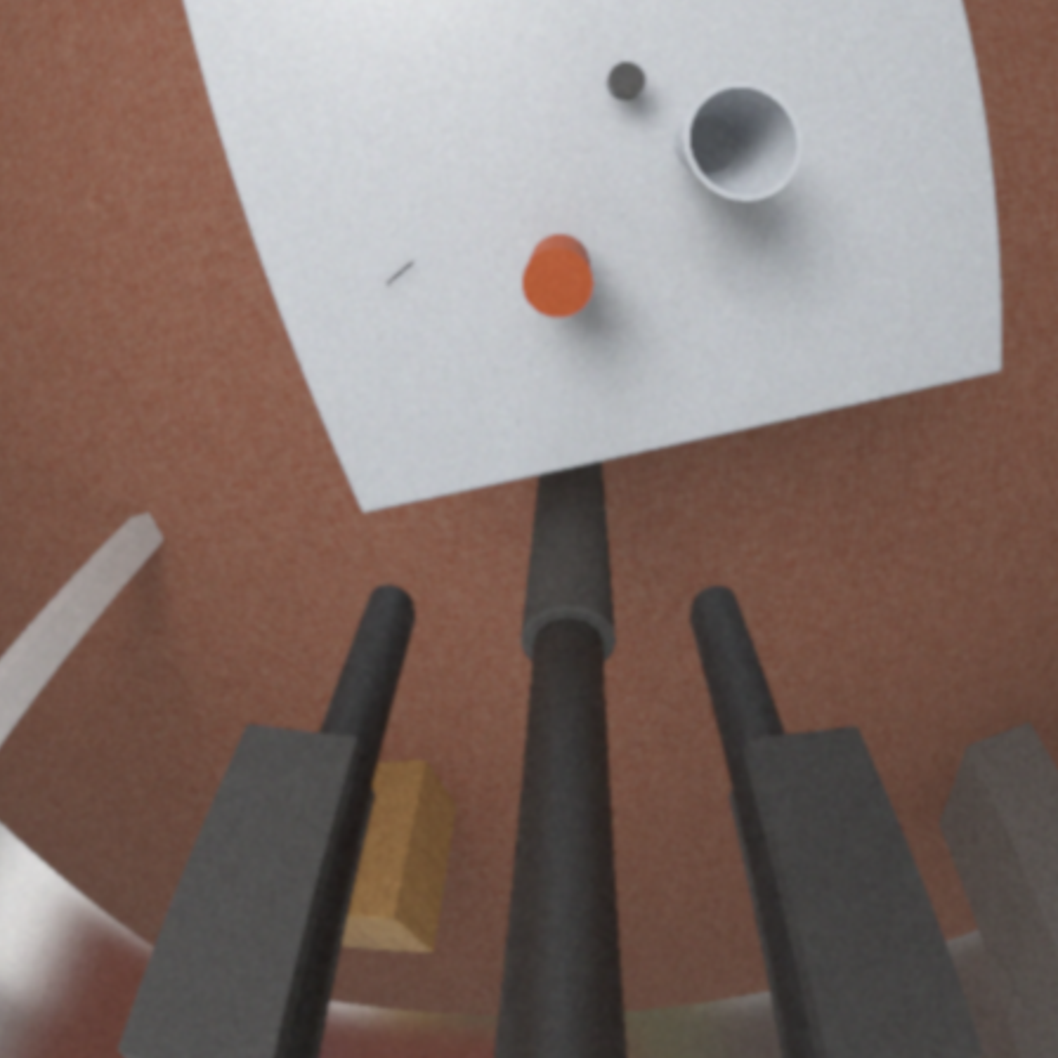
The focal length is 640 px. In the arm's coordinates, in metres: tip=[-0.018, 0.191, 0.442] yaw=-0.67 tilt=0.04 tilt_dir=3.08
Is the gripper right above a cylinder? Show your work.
Cylinder: pixel (558, 277)
Spot straight below the gripper: (567, 291)
Offset right in the picture: about -0.006 m
Offset up in the picture: about 0.025 m
Picture right, in the arm's axes = (cos(yaw), sin(yaw)) = (cos(-0.67), sin(-0.67)) = (0.784, -0.621)
Picture up, in the arm's axes = (-sin(yaw), cos(yaw)) = (0.621, 0.784)
Move = offset right * picture right + offset up * picture up = -0.006 * (0.784, -0.621) + 0.025 * (0.621, 0.784) = (0.011, 0.023) m
Goal = tip + move = (-0.018, 0.191) + (0.011, 0.023) = (-0.007, 0.214) m
Distance to move = sqrt(0.011^2 + 0.023^2) = 0.025 m
Lined up (within 0.02 m)? 0.025 >= 0.02, so no
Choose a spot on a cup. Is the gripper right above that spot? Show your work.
Cup: pixel (740, 140)
Spot straight below the gripper: (567, 291)
Offset right in the picture: about 0.118 m
Offset up in the picture: about 0.117 m
Picture right, in the arm's axes = (cos(yaw), sin(yaw)) = (cos(-0.67), sin(-0.67)) = (0.784, -0.621)
Picture up, in the arm's axes = (-sin(yaw), cos(yaw)) = (0.621, 0.784)
Move = offset right * picture right + offset up * picture up = 0.118 * (0.784, -0.621) + 0.117 * (0.621, 0.784) = (0.165, 0.018) m
Goal = tip + move = (-0.018, 0.191) + (0.165, 0.018) = (0.147, 0.209) m
Distance to move = sqrt(0.165^2 + 0.018^2) = 0.166 m
Lined up (within 0.02 m)? 0.166 >= 0.02, so no
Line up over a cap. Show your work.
Cap: pixel (627, 81)
Spot straight below the gripper: (567, 291)
Offset right in the picture: about 0.037 m
Offset up in the picture: about 0.151 m
Picture right, in the arm's axes = (cos(yaw), sin(yaw)) = (cos(-0.67), sin(-0.67)) = (0.784, -0.621)
Picture up, in the arm's axes = (-sin(yaw), cos(yaw)) = (0.621, 0.784)
Move = offset right * picture right + offset up * picture up = 0.037 * (0.784, -0.621) + 0.151 * (0.621, 0.784) = (0.123, 0.095) m
Goal = tip + move = (-0.018, 0.191) + (0.123, 0.095) = (0.105, 0.286) m
Distance to move = sqrt(0.123^2 + 0.095^2) = 0.155 m
Lined up to begin with (within 0.02 m)? 0.155 >= 0.02, so no
